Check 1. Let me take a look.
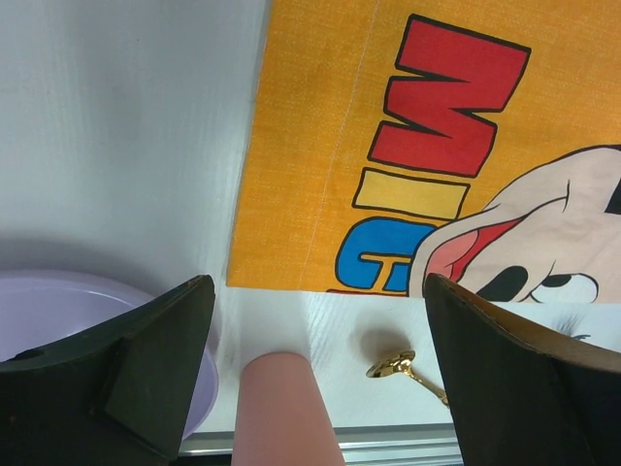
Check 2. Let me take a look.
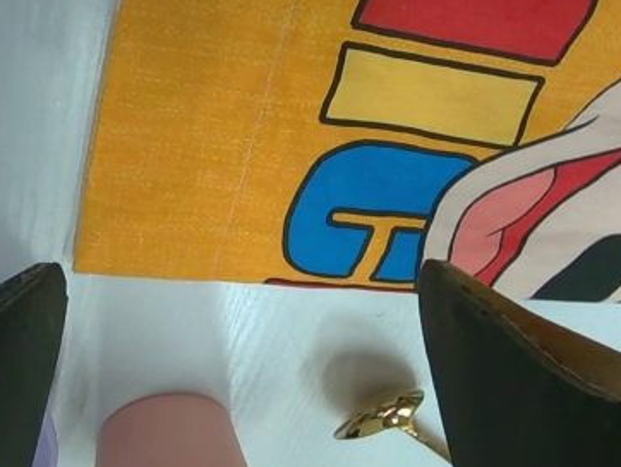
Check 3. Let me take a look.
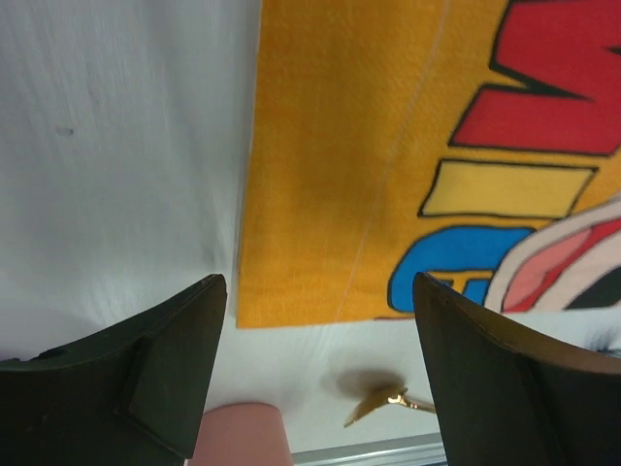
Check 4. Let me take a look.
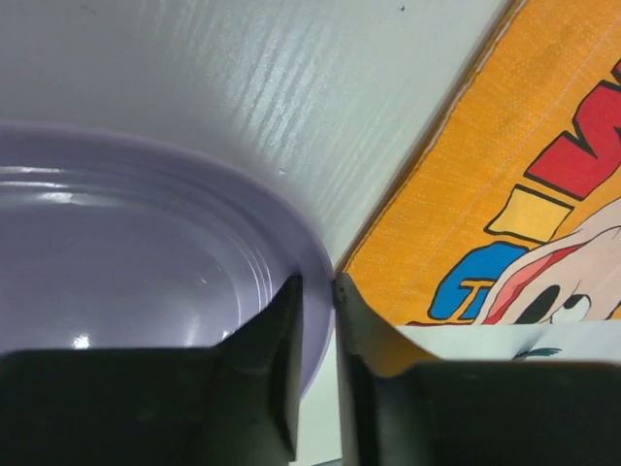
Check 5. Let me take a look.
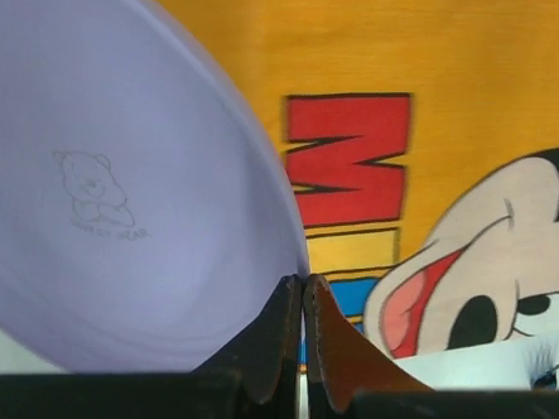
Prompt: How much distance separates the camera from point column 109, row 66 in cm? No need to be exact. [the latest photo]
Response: 15 cm

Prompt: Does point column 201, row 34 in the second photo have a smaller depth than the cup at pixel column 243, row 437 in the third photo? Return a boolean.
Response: True

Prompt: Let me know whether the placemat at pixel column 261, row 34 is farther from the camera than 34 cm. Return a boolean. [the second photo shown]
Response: False

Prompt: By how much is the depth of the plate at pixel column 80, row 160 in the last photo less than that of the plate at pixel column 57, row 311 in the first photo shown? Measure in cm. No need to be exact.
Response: 7 cm

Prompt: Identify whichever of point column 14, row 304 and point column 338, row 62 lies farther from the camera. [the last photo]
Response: Point column 338, row 62

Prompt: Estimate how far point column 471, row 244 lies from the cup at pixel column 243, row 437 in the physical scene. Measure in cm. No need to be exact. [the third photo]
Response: 17 cm

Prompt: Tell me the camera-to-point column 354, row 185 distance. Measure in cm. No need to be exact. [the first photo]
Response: 23 cm

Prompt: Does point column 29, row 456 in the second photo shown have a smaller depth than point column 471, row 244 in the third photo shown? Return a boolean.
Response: True

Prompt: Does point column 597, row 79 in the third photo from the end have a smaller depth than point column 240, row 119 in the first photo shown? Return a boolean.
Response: True

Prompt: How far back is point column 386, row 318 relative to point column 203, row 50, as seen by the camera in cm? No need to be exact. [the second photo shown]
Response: 10 cm

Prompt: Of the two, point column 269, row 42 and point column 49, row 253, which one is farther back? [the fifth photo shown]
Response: Point column 269, row 42

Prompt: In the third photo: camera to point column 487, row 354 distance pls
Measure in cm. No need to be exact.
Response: 8 cm

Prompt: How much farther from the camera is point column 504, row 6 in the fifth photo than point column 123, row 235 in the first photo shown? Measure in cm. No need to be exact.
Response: 4 cm

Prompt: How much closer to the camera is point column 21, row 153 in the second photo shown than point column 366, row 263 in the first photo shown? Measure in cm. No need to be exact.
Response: 7 cm

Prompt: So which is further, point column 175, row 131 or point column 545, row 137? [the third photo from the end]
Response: Point column 545, row 137

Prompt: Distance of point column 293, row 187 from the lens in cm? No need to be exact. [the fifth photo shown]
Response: 27 cm

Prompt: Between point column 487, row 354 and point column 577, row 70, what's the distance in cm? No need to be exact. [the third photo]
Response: 10 cm

